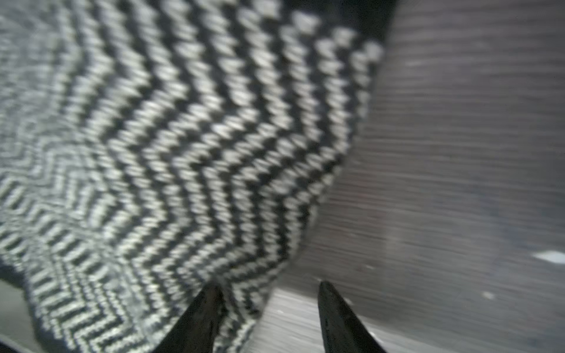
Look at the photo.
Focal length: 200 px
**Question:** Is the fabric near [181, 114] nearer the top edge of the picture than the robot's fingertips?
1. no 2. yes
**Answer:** 2

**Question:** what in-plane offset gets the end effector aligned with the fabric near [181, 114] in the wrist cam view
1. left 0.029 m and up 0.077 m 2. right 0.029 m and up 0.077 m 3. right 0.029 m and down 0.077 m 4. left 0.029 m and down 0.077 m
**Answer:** 1

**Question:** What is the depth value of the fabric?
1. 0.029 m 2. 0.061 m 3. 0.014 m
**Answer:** 2

